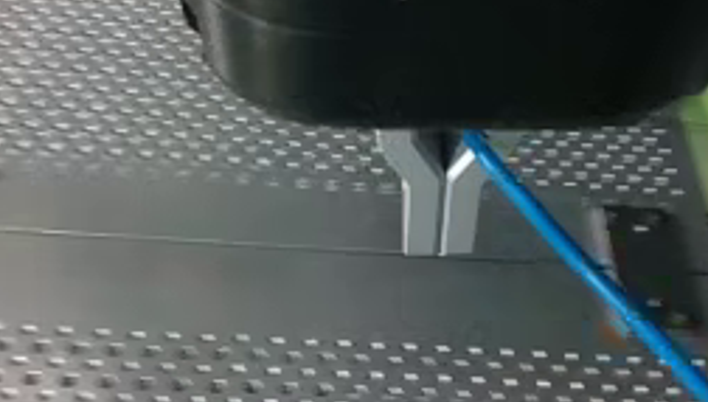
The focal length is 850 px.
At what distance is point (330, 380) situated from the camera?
0.49m

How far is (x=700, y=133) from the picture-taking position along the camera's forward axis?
653 mm

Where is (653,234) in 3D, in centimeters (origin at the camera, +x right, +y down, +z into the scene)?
(20.5, 2.3, 58.1)

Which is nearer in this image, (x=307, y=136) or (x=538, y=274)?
(x=538, y=274)

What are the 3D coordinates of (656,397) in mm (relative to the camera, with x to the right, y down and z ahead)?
(180, 117, 506)

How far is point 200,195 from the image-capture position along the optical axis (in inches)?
22.44

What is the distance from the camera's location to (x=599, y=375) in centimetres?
51.1

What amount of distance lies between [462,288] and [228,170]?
17.8cm

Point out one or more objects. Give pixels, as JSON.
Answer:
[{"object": "cable", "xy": [630, 310]}]

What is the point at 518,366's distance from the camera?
20.10 inches

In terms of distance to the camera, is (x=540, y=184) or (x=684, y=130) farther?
(x=684, y=130)

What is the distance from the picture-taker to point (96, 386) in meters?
0.48

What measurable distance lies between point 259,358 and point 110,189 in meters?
0.16

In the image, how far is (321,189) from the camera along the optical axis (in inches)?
22.92

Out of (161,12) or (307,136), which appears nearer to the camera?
(307,136)

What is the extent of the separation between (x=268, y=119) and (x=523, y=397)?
267mm

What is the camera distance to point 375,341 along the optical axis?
0.51 m

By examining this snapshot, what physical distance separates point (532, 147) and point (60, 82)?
347 millimetres
